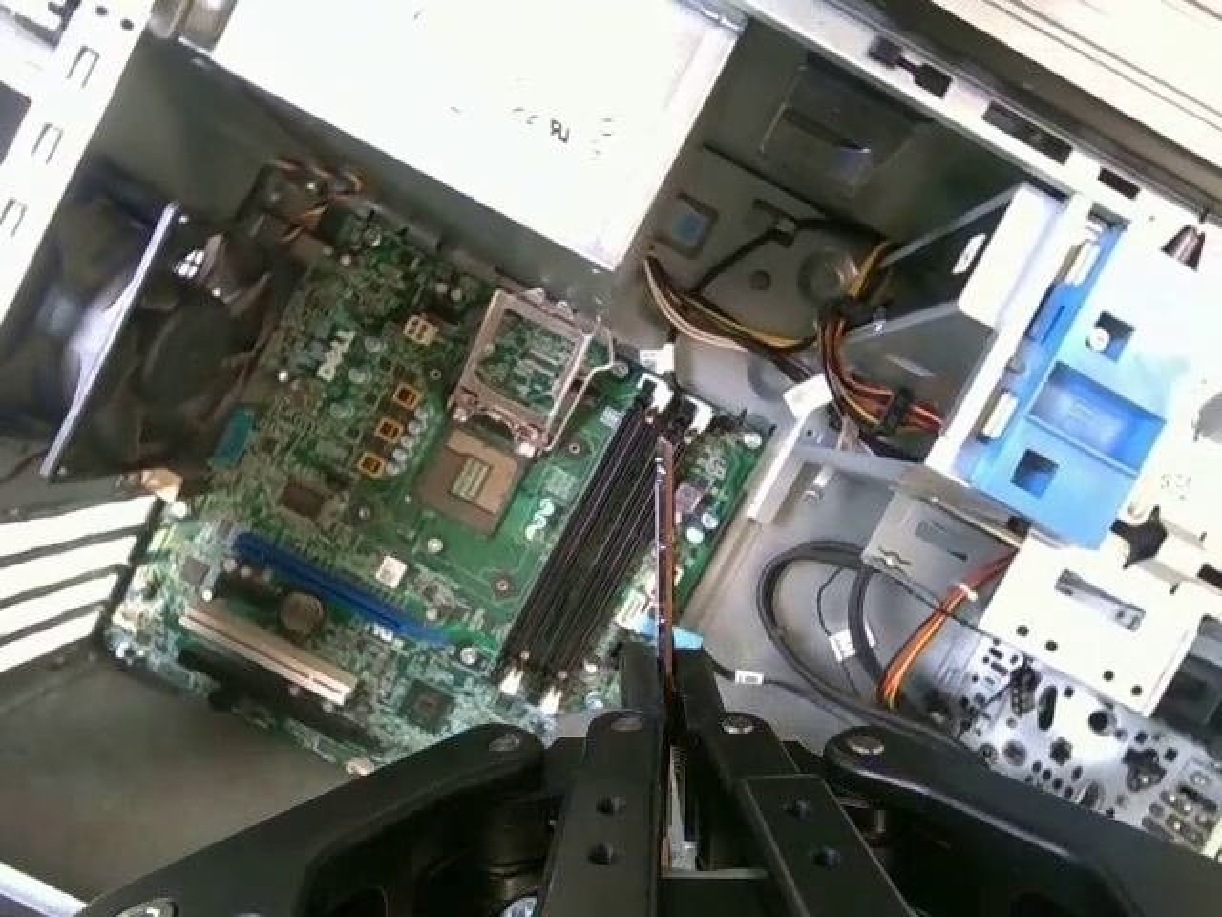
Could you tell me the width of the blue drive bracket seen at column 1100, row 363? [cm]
4.5
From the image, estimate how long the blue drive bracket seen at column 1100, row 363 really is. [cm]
8.2
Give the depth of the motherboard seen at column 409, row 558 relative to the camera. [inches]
14.4
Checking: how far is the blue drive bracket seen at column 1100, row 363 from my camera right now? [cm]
20.8
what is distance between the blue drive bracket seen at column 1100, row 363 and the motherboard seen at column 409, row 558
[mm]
292
